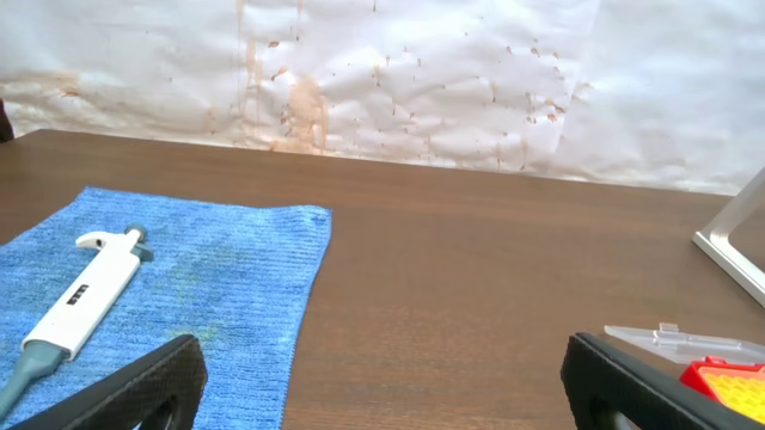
- Looking at the image, is the cloth at (227, 287) situated on the gripper's left or right?
- Left.
- Going 0.1 m along the direction the fingers point: short of the cloth at (227, 287) still?
- Yes.
- Work out how far the pipette at (81, 296) is from the camera's viewpoint. Roughly is fine.
- 0.29 m.
